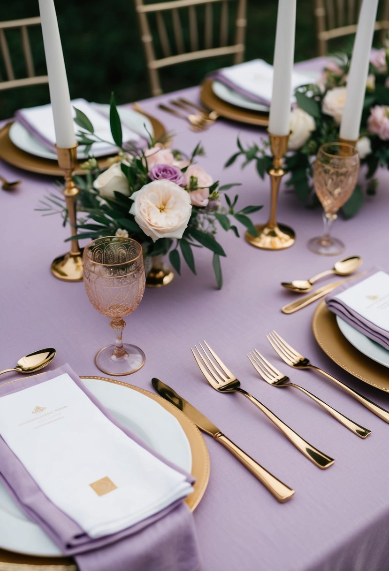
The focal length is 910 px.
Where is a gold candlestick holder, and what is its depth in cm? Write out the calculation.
Pixel: (71, 193)
Opposite edges: (68, 148), (69, 280)
Size in the image = sqrt((69 - 68)**2 + (280 - 148)**2) = 132 px
Real size ~ 17.2 cm
Depth = focal length * real size / size in the image = 910 * 17.2 / 132 = 118.6 cm
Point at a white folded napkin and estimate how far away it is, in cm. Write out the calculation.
Pixel: (48, 133)
Opposite edges: (16, 116), (140, 137)
Size in the image = sqrt((140 - 16)**2 + (137 - 116)**2) = 126 px
Real size ~ 20.1 cm
Depth = focal length * real size / size in the image = 910 * 20.1 / 126 = 145.2 cm
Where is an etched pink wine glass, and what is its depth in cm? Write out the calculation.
Pixel: (116, 296)
Opposite edges: (111, 235), (121, 374)
Size in the image = sqrt((121 - 111)**2 + (374 - 235)**2) = 139 px
Real size ~ 15.3 cm
Depth = focal length * real size / size in the image = 910 * 15.3 / 139 = 100.2 cm
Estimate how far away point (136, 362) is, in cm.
104.2
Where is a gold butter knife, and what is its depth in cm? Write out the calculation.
Pixel: (225, 441)
Opposite edges: (152, 378), (290, 497)
Size in the image = sqrt((290 - 152)**2 + (497 - 378)**2) = 182 px
Real size ~ 18.8 cm
Depth = focal length * real size / size in the image = 910 * 18.8 / 182 = 94.0 cm
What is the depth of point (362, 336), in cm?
104.6
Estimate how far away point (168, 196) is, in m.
1.064
